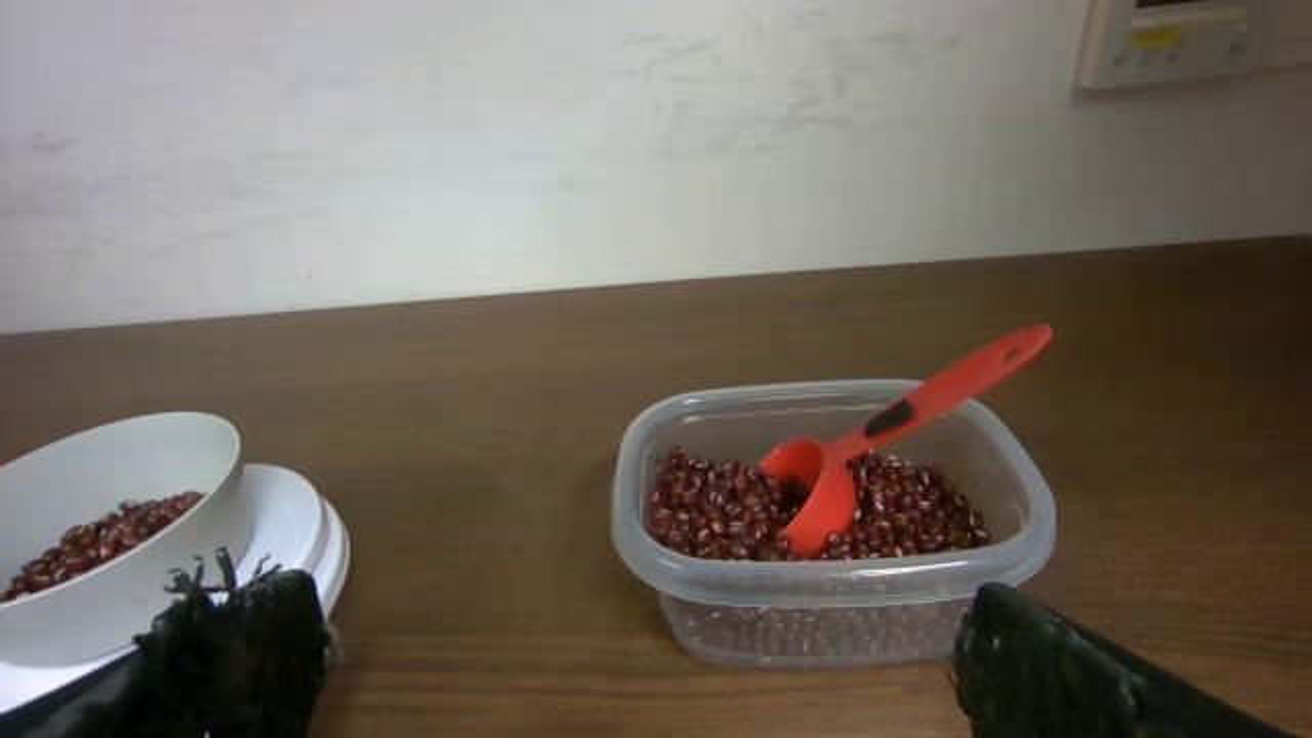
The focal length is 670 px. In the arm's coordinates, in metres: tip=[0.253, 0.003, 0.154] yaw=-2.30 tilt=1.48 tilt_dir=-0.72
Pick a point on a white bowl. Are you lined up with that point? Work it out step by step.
White bowl: at (152, 458)
Where the gripper would land if lowered vertically: below the picture
Offset right in the picture ≈ -0.257 m
Offset up in the picture ≈ 0.190 m
Picture right, in the arm's axes = (cos(yaw), sin(yaw)) = (cos(-2.30), sin(-2.30)) = (-0.666, -0.746)
Picture up, in the arm's axes = (-sin(yaw), cos(yaw)) = (0.746, -0.666)
Move = offset right × picture right + offset up × picture up = -0.257 × (-0.666, -0.746) + 0.190 × (0.746, -0.666) = (0.313, 0.065) m
Goal = tip + move = (0.253, 0.003) + (0.313, 0.065) = (0.566, 0.068) m
Distance to move = √(0.313² + 0.065²) = 0.320 m
Lined up (within 0.02 m)? 0.320 ≥ 0.02, so no
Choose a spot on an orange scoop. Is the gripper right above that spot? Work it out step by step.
Orange scoop: at (827, 513)
Where the gripper would land if lowered vertically: below the picture
Offset right in the picture ≈ 0.058 m
Offset up in the picture ≈ 0.138 m
Picture right, in the arm's axes = (cos(yaw), sin(yaw)) = (cos(-2.30), sin(-2.30)) = (-0.666, -0.746)
Picture up, in the arm's axes = (-sin(yaw), cos(yaw)) = (0.746, -0.666)
Move = offset right × picture right + offset up × picture up = 0.058 × (-0.666, -0.746) + 0.138 × (0.746, -0.666) = (0.064, -0.135) m
Goal = tip + move = (0.253, 0.003) + (0.064, -0.135) = (0.317, -0.132) m
Distance to move = √(0.064² + (-0.135)²) = 0.149 m
Lined up (within 0.02 m)? 0.149 ≥ 0.02, so no
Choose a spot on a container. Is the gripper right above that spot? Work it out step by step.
Container: at (853, 613)
Where the gripper would land if lowered vertically: below the picture
Offset right in the picture ≈ 0.059 m
Offset up in the picture ≈ 0.097 m
Picture right, in the arm's axes = (cos(yaw), sin(yaw)) = (cos(-2.30), sin(-2.30)) = (-0.666, -0.746)
Picture up, in the arm's axes = (-sin(yaw), cos(yaw)) = (0.746, -0.666)
Move = offset right × picture right + offset up × picture up = 0.059 × (-0.666, -0.746) + 0.097 × (0.746, -0.666) = (0.033, -0.109) m
Goal = tip + move = (0.253, 0.003) + (0.033, -0.109) = (0.286, -0.106) m
Distance to move = √(0.033² + (-0.109)²) = 0.114 m
Lined up (within 0.02 m)? 0.114 ≥ 0.02, so no
